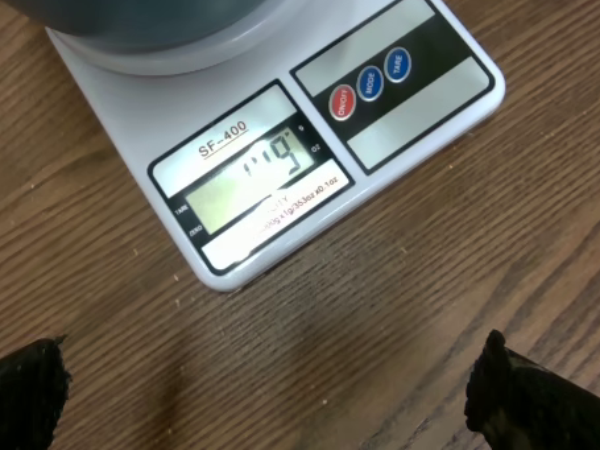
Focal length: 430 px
**Determine the axial distance between the fingertips and the white scale at [264, 139]. [inches] Round it. Leave out the unit.**
4

**Is the white scale at [264, 139] on the gripper's line, within 0.4in? Write 1 for yes and 0 for no.**
0

